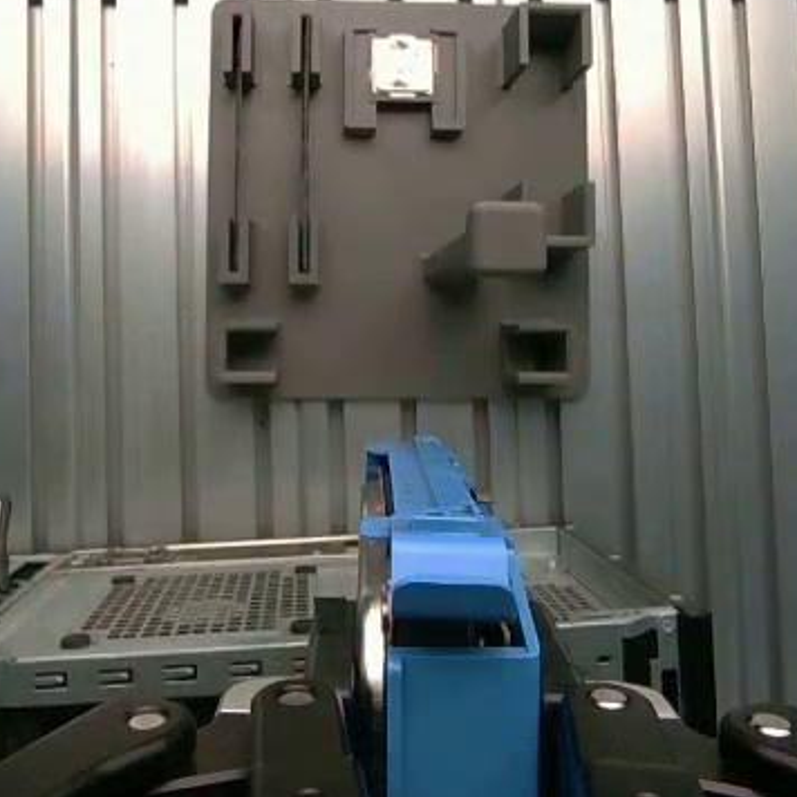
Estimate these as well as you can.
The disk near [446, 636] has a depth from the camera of 115 mm.
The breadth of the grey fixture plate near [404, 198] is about 201 mm.
